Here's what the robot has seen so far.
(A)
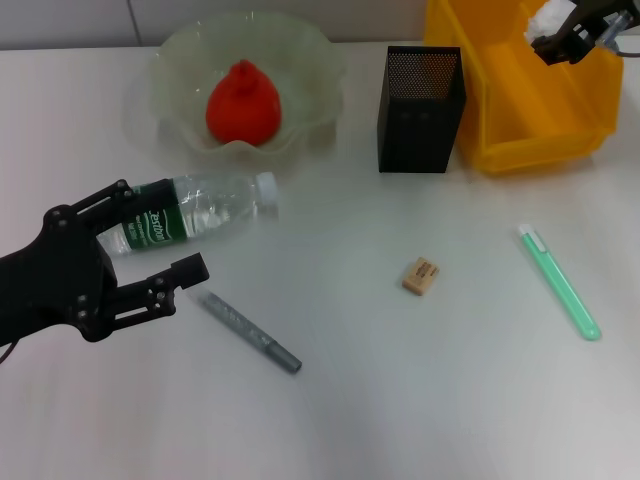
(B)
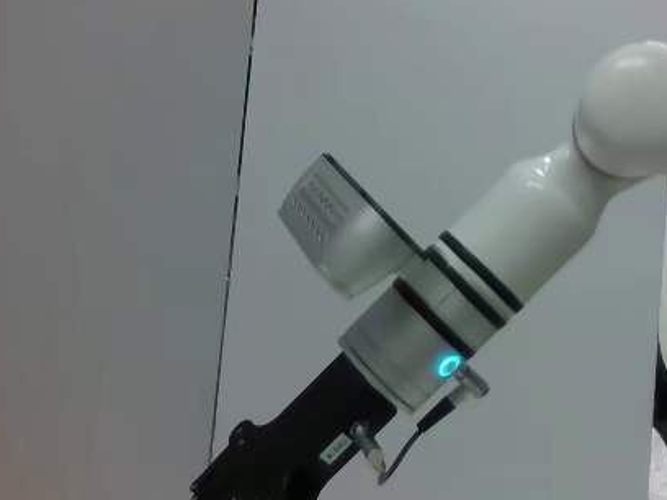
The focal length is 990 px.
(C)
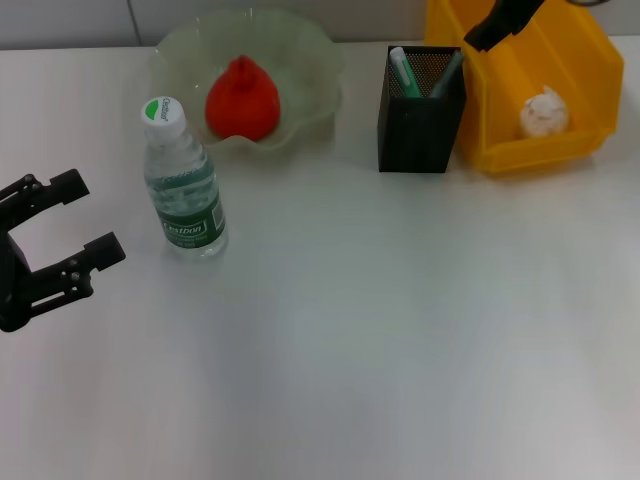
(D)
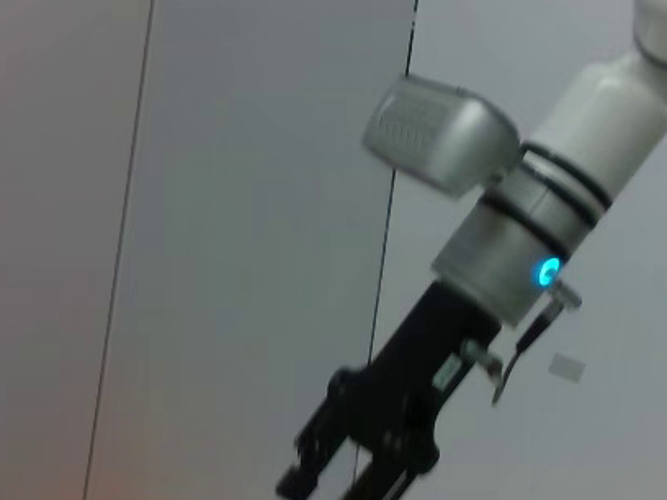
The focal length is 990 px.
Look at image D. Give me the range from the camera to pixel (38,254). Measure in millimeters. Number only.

601

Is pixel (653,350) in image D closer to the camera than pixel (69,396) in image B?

Nope

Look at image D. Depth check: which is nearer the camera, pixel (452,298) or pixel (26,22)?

pixel (452,298)

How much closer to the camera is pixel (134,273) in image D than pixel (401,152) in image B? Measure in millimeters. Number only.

260

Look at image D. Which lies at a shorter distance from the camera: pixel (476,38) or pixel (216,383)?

pixel (216,383)

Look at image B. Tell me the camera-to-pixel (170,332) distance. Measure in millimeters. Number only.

871

